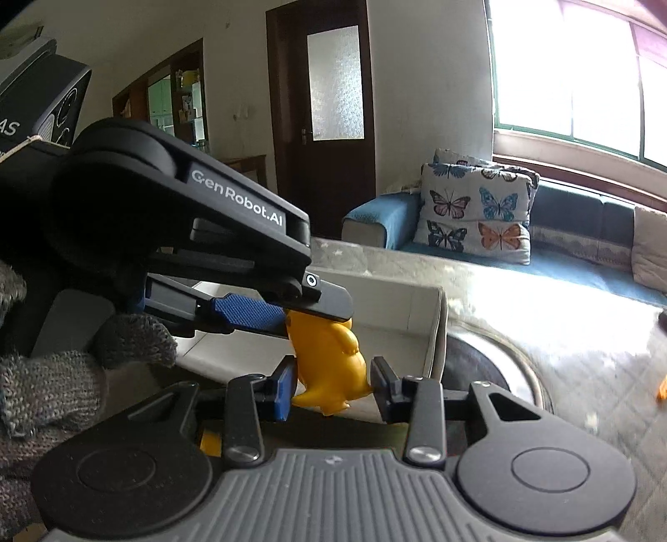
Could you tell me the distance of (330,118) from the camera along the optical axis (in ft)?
7.44

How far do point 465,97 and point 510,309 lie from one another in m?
1.71

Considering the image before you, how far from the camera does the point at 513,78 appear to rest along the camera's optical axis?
174.2 centimetres

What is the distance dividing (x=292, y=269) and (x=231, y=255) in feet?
0.09

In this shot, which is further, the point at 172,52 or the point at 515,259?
the point at 172,52

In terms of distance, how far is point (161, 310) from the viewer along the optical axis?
0.14m

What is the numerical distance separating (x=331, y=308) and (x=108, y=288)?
10.1 cm

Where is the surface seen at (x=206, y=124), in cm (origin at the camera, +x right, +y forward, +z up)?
(-121.6, 247.2, 157.8)

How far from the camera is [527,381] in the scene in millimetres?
285

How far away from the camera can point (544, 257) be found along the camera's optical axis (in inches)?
53.17

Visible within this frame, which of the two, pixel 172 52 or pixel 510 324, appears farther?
pixel 172 52

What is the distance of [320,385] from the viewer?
0.502 ft

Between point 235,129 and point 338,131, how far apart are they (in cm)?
90.6

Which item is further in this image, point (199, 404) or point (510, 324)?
point (510, 324)

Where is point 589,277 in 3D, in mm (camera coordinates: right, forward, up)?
(1259, 1153, 63)

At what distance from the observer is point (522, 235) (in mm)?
1309

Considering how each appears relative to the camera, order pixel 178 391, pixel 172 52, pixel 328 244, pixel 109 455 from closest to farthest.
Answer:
1. pixel 109 455
2. pixel 178 391
3. pixel 328 244
4. pixel 172 52

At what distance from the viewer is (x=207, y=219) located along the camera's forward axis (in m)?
0.08

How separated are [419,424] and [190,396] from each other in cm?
6.2

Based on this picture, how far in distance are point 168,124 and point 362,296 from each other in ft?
14.48

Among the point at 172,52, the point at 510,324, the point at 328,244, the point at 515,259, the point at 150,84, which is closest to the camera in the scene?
the point at 510,324

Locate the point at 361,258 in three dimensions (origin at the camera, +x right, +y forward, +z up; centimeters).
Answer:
(5.2, 59.0, 6.1)

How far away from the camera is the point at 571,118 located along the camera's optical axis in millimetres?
1639
